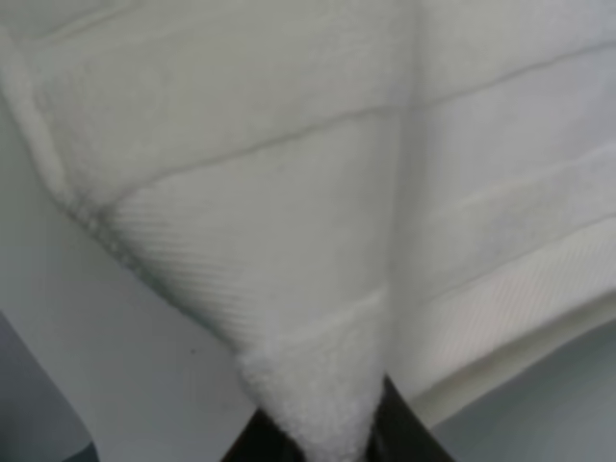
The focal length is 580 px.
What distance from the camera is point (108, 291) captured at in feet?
0.757

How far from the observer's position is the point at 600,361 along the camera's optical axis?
0.221m

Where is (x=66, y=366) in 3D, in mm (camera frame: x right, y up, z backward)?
(-99, -54, -240)

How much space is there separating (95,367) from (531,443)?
0.176 m

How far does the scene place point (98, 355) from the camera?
239 mm

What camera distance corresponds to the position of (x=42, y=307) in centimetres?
23.3

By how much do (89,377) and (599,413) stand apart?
20.2cm

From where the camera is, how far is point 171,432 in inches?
9.77

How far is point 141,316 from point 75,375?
0.129ft

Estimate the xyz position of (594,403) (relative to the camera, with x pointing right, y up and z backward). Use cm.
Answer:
(10.9, -6.6, -22.7)

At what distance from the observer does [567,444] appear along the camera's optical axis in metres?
0.231

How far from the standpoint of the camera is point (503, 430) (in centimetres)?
23.1

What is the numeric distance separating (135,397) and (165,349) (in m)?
0.026

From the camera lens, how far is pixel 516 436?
9.12 inches

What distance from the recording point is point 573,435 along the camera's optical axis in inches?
9.07

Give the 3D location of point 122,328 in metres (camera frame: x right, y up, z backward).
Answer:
(-0.075, -0.038, -0.235)
